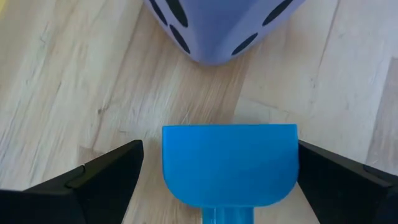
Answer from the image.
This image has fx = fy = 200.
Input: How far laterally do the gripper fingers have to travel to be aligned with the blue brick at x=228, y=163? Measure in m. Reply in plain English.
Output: Just about 0.002 metres to the right.
